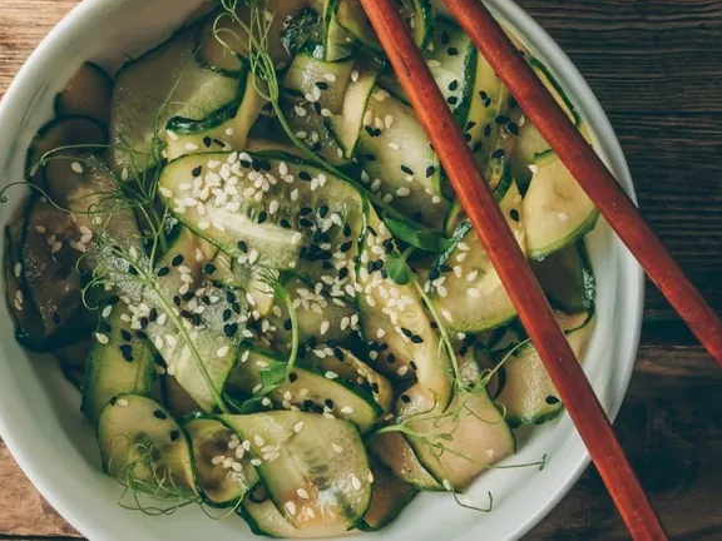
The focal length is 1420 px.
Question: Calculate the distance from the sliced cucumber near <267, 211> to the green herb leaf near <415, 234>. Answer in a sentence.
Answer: The green herb leaf near <415, 234> lies at a distance from the sliced cucumber near <267, 211> of about 3.8 centimeters.

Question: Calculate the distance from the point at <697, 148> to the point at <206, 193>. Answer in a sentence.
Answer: The point at <206, 193> lies at a distance from the point at <697, 148> of about 14.8 centimeters.

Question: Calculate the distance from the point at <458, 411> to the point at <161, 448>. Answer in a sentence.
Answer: The point at <161, 448> lies at a distance from the point at <458, 411> of about 7.8 centimeters.

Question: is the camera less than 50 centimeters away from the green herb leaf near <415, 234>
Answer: Yes

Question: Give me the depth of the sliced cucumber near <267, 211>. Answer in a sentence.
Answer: Measured from the camera, the sliced cucumber near <267, 211> is 36.3 centimeters away.

